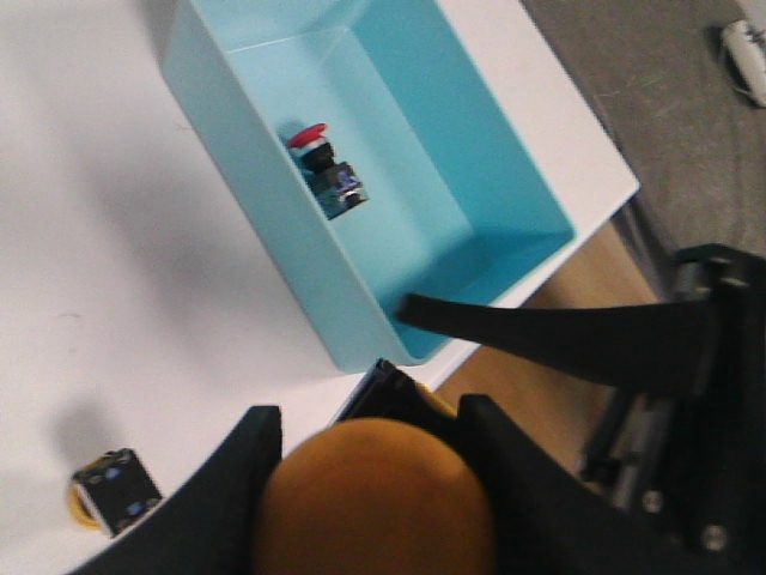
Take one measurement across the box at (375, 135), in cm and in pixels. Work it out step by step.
Physical size ≈ 25.7 cm
Endpoints: (247, 214), (478, 74)
Size in the image = √((478 − 247)² + (214 − 74)²) = 270 px
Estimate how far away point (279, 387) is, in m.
0.480
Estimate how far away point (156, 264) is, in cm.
45.5
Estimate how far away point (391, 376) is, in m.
0.122
